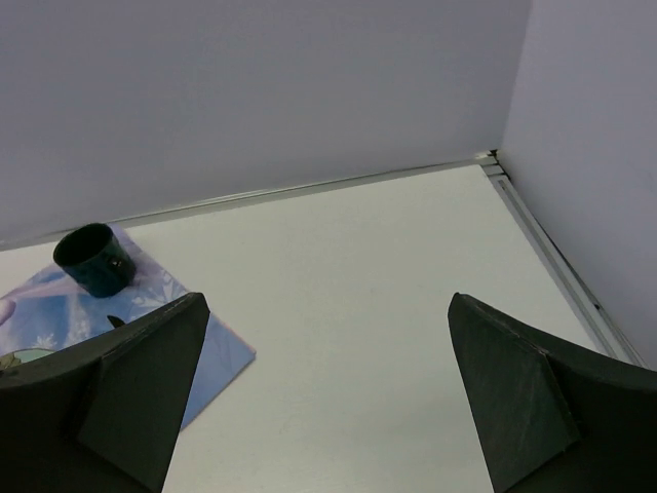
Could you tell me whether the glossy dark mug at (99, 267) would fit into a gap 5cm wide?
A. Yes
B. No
B. No

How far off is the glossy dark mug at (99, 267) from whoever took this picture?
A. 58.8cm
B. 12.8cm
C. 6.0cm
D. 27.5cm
A. 58.8cm

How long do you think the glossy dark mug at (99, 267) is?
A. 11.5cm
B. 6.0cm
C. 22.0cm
A. 11.5cm

